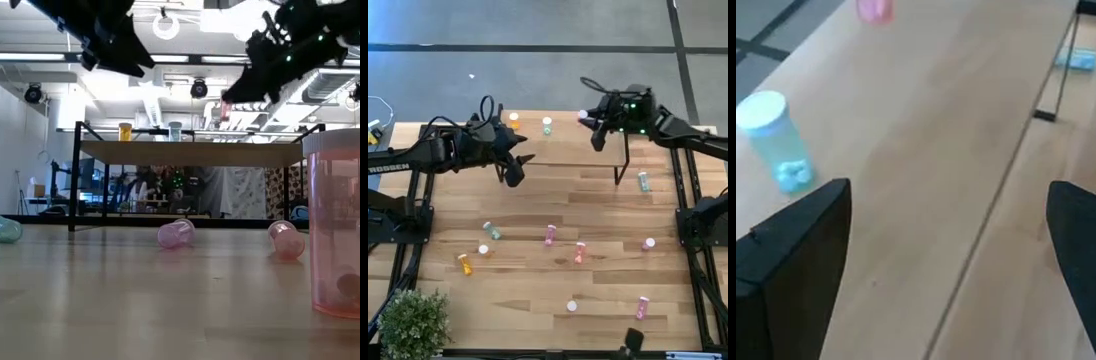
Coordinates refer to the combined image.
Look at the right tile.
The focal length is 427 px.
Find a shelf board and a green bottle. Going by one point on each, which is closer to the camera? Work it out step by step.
Shelf board: at (929, 124), depth ≈ 27.7 cm
Green bottle: at (775, 139), depth ≈ 22.0 cm
Comparison: 22.0 < 27.7
Answer: green bottle
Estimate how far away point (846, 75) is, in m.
0.318
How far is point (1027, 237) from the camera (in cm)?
37.8
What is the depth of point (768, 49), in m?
2.111
